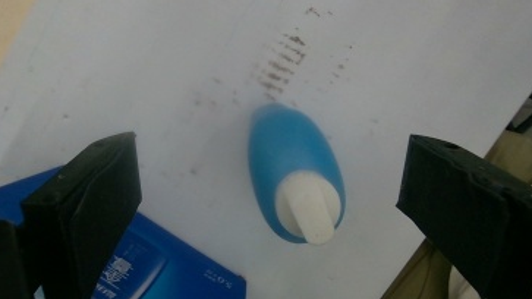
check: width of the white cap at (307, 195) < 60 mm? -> Yes.
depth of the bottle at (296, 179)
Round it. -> 17 cm.
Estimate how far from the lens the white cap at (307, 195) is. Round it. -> 16 cm.
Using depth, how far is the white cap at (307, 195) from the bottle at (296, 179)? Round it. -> 1 cm.
